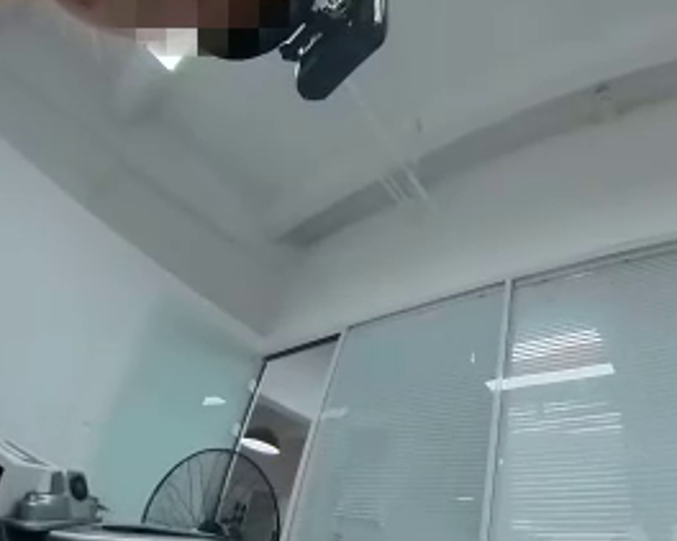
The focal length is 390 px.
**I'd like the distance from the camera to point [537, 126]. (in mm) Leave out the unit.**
2172

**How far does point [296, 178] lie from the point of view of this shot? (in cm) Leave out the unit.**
303.2

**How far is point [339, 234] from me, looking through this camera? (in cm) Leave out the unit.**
333.8

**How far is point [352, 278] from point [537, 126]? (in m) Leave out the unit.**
1.515

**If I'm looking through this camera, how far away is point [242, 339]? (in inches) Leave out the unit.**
113.3

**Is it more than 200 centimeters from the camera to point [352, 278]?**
yep

